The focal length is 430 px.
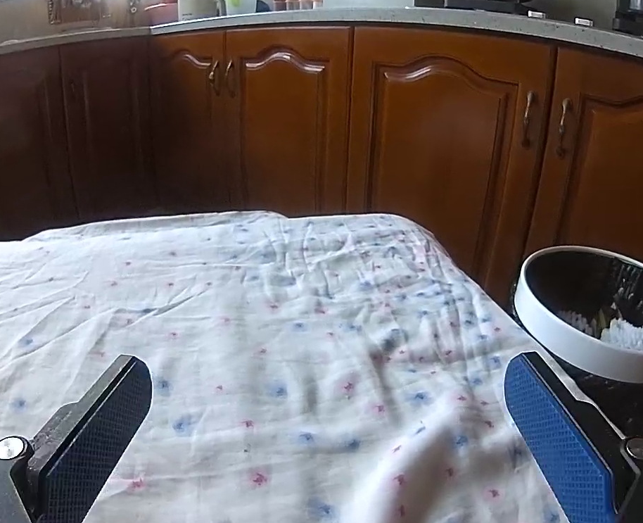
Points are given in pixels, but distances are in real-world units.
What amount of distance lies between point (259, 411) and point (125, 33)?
4.837 ft

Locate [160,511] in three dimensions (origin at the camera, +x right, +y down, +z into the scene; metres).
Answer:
(-0.085, 0.133, 0.192)

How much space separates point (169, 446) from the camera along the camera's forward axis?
232mm

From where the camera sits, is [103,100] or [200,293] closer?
[200,293]

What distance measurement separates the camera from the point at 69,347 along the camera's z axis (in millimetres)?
298

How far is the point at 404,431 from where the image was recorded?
0.248 m

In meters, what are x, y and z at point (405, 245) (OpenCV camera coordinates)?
(0.091, -0.017, 0.467)

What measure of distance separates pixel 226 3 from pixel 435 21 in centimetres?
93.4

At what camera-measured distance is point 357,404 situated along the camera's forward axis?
270 mm

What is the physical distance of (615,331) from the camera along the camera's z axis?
326 mm

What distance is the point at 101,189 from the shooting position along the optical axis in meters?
1.417

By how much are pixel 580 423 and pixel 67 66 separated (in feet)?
5.060

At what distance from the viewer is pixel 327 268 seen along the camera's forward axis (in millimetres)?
426

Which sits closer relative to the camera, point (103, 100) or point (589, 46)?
point (589, 46)

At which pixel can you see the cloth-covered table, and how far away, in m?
(274, 405), 0.268 m

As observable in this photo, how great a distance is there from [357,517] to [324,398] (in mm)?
93

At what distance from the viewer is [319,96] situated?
990 millimetres

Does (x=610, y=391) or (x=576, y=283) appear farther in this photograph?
(x=576, y=283)
